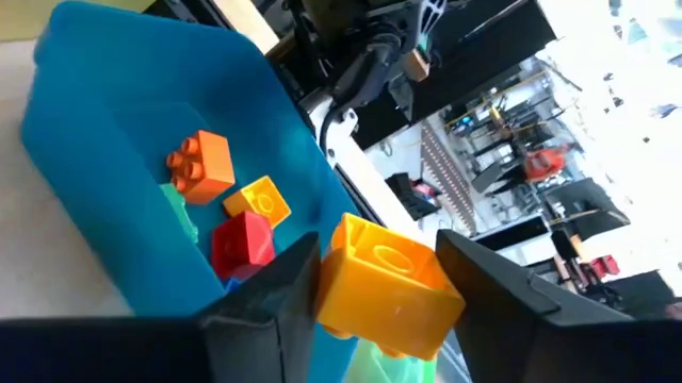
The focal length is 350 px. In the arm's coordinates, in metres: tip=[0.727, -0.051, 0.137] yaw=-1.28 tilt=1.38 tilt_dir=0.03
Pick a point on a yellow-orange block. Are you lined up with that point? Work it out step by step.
Yellow-orange block: at (386, 280)
Going straight down, the gripper lands at: (369, 249)
Gap right in the picture ~ -0.010 m (measured parallel to the ground, though from here the point appears right of the landing spot)
Gap up in the picture ~ -0.022 m
Picture right, in the arm's axes = (cos(yaw), sin(yaw)) = (cos(-1.28), sin(-1.28)) = (0.287, -0.958)
Picture up, in the arm's axes = (-sin(yaw), cos(yaw)) = (0.958, 0.287)
Move = gap right * picture right + gap up * picture up = -0.010 * (0.287, -0.958) + (-0.022) * (0.958, 0.287) = (-0.024, 0.003) m
Goal = tip + move = (0.727, -0.051) + (-0.024, 0.003) = (0.703, -0.048) m
Distance to move = sqrt((-0.024)**2 + 0.003**2) = 0.024 m
Lined up (within 0.02 m)? 0.024 >= 0.02, so no
